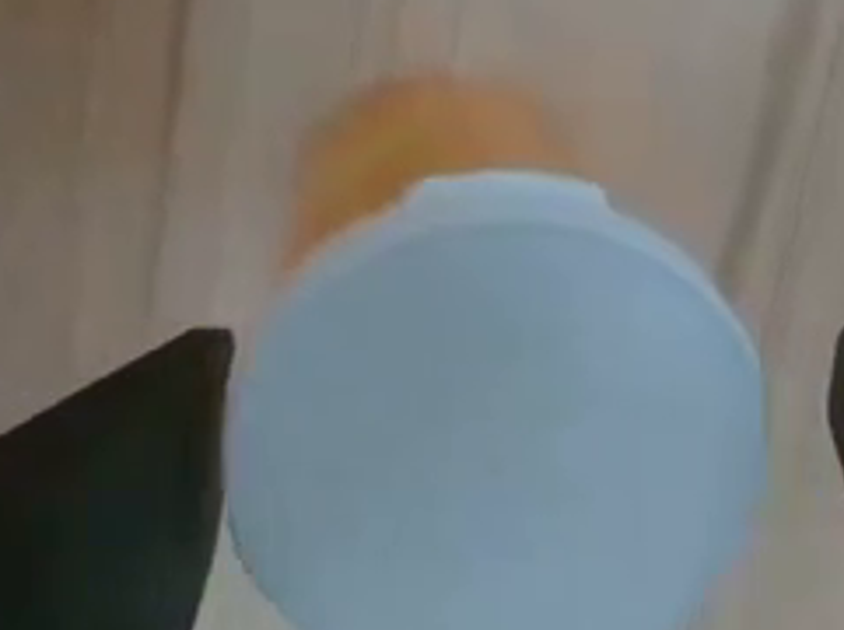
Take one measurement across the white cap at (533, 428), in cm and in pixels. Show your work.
Physical size ~ 4.3 cm
Edge pixels: (229, 428), (761, 428)
Size in pixels = 761 - 229 = 532 px
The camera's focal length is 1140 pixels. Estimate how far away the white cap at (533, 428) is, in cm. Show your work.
Depth = focal length * physical size / size in pixels = 1140 * 4.3 / 532 = 9.2 cm
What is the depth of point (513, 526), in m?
0.092
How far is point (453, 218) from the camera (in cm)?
8.7
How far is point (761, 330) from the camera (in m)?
0.164
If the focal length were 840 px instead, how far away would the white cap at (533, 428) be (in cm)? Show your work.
Depth = focal length * physical size / size in pixels = 840 * 4.3 / 532 = 6.8 cm
